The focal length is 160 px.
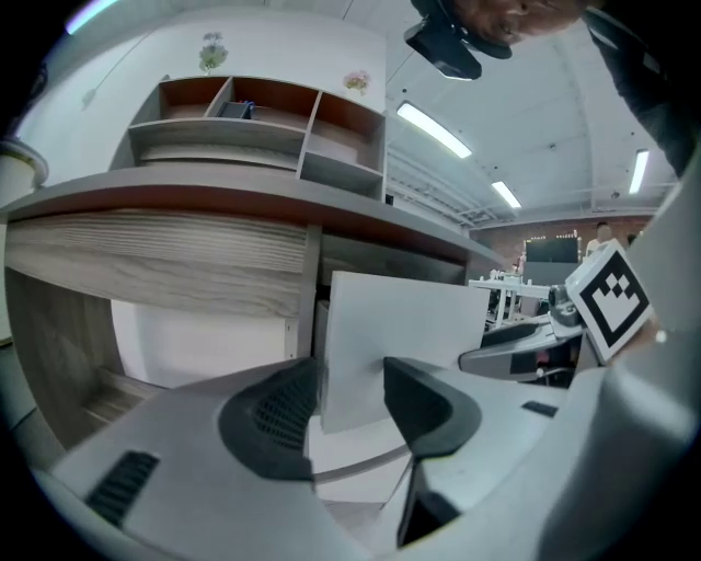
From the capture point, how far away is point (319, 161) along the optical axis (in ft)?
0.929

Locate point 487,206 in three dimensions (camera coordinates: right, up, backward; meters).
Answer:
(2.701, 1.481, -2.572)

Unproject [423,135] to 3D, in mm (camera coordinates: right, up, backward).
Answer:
(807, 1647, -1420)

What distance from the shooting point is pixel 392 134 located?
57.73 inches

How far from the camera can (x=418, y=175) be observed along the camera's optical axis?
2.104 meters

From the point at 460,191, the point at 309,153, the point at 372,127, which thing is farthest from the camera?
the point at 460,191

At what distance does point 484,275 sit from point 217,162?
2003 mm

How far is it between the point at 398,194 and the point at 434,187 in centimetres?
64.7

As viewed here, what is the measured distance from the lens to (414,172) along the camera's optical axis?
6.705 ft

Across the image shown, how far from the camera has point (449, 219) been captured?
326.1cm

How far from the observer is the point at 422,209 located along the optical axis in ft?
9.817

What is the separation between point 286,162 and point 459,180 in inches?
113.86

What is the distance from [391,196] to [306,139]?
288.0 cm

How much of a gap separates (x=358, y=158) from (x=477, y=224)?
4.261m

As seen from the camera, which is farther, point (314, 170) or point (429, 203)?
point (429, 203)

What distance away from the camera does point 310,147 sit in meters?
0.339

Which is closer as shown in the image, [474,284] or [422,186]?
[474,284]

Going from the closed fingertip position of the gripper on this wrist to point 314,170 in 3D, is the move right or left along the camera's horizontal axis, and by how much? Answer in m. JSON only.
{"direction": "left", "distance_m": 0.086}

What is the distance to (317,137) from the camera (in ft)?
1.119

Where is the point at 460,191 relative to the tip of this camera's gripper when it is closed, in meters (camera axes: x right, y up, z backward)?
(1.878, 1.614, -2.249)

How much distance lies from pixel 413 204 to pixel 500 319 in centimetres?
251.0

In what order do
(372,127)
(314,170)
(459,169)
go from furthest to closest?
(459,169), (372,127), (314,170)

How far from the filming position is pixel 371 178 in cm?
33.2

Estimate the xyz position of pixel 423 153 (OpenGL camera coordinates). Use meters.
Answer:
(0.924, 1.643, -1.728)

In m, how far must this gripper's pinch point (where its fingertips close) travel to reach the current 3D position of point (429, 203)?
3.472
